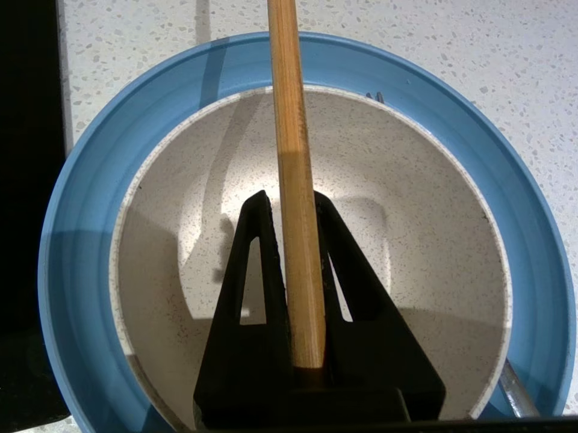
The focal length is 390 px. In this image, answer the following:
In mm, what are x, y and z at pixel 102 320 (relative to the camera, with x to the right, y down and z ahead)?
(-66, 37, 133)

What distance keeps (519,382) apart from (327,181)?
0.10 metres

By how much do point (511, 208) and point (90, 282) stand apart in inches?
7.04

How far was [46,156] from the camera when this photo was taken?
0.515 feet

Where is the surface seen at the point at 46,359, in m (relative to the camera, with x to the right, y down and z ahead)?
(-0.086, 0.051, 0.130)

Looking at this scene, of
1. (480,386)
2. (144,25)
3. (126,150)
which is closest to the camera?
(480,386)

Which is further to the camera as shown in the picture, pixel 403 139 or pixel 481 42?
pixel 481 42

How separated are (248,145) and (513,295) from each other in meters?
0.13

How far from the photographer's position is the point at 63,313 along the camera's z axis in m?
0.12

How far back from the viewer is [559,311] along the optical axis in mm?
158

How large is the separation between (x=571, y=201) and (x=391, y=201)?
0.385 feet

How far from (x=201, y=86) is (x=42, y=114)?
0.235ft

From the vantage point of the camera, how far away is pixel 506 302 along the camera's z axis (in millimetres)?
122

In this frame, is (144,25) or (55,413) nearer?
(55,413)

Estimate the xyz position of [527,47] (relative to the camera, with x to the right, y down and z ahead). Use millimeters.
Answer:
(147, -105, 252)

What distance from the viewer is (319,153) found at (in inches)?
6.34

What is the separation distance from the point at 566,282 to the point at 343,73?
0.13 metres

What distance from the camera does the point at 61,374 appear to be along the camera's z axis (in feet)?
0.36

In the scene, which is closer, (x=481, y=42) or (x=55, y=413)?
(x=55, y=413)

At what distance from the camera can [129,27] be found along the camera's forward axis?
19.6 cm

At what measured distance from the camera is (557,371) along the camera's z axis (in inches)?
5.82

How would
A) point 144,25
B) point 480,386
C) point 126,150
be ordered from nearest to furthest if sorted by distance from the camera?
1. point 480,386
2. point 126,150
3. point 144,25

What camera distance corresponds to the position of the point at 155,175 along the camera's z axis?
117 millimetres
